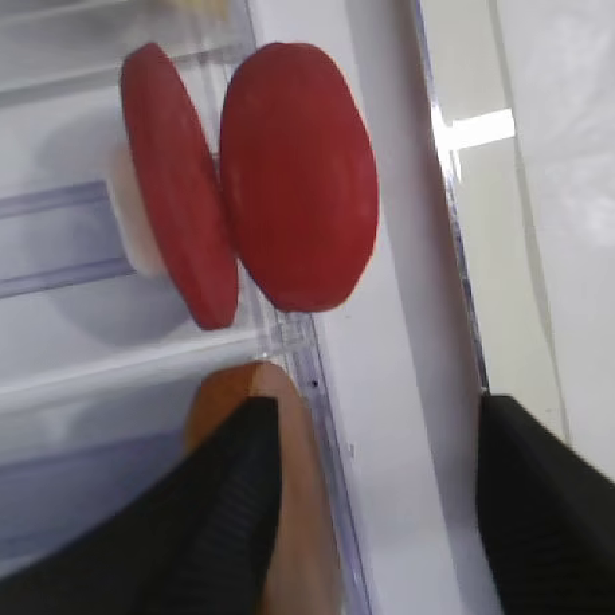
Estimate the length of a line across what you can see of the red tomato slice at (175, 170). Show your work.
Real span ≈ 8.1 cm
Edge pixels: (142, 47), (218, 328)
Span in pixels = √((218 − 142)² + (328 − 47)²) = 291 px
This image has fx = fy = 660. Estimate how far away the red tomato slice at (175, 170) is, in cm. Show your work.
Distance = focal length × real span ÷ span in pixels = 660 × 8.1 ÷ 291 = 18.4 cm
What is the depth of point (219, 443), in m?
0.097
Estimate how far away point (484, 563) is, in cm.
26.4
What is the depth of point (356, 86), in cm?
24.6
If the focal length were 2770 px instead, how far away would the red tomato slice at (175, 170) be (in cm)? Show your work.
Distance = focal length × real span ÷ span in pixels = 2770 × 8.1 ÷ 291 = 77.1 cm
